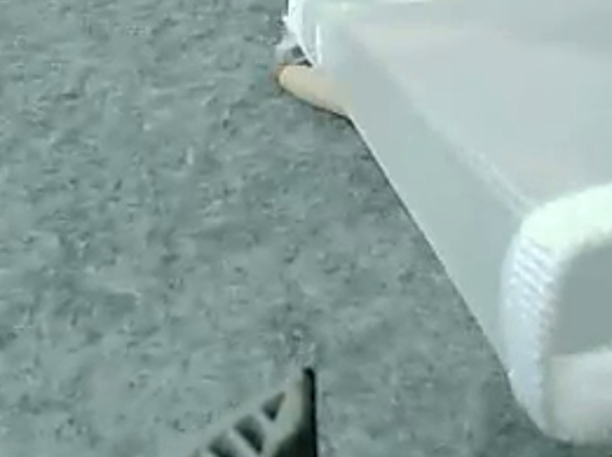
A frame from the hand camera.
Which would the camera see as farther away: the point at <8, 441> or the point at <230, 444>?
point at <8, 441>
Which would the camera see as farther away: the point at <409, 277> or the point at <94, 62>?
point at <94, 62>
Which would the camera see as farther away: the point at <155, 64> or the point at <453, 322>?
point at <155, 64>
I want to know how far the point at <12, 247> is from the camera. Report lengths in millimetres.
294
